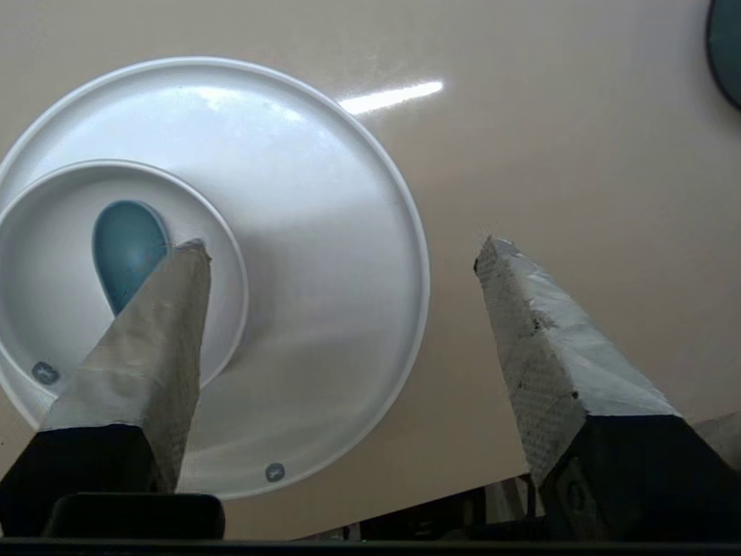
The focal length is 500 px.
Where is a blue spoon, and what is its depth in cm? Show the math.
Pixel: (130, 232)
Opposite edges: (99, 277), (153, 210)
Size in pixels = √((153 − 99)² + (277 − 210)²) = 86 px
Real size ≈ 4.2 cm
Depth = focal length × real size / size in pixels = 500 × 4.2 / 86 = 24.4 cm
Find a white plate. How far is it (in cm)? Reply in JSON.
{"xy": [211, 118], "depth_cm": 25.6}
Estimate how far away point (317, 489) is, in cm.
31.0
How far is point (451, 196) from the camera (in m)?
0.281
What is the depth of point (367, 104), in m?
0.268
